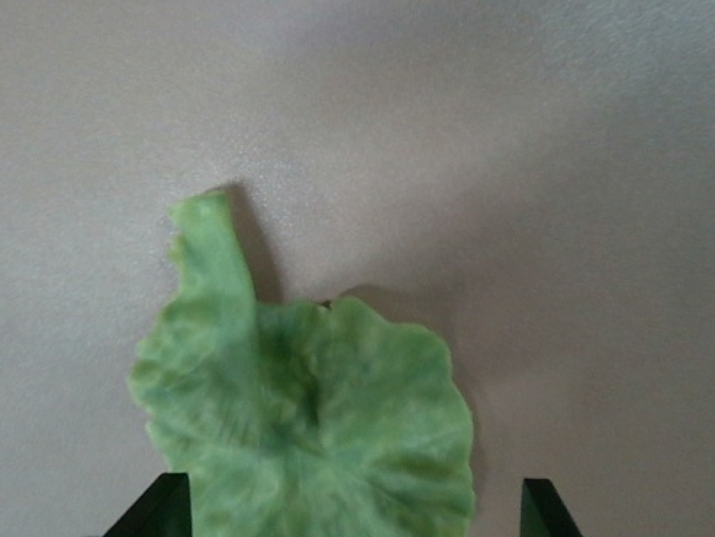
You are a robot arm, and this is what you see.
The Euclidean distance from the point at (628,449) to the lettuce at (308,454) measures 0.108 m.
Of the point at (627,106) and the lettuce at (308,454), the one in front from the camera's view is the point at (627,106).
The segment joining the point at (356,266) and the point at (311,527) has a length of 0.092 m.
The camera sees the point at (628,449) at a depth of 0.181 m.
The point at (356,266) lies at roughly 0.174 m from the camera.
The distance from the camera to the point at (489,142) is 0.164 m.
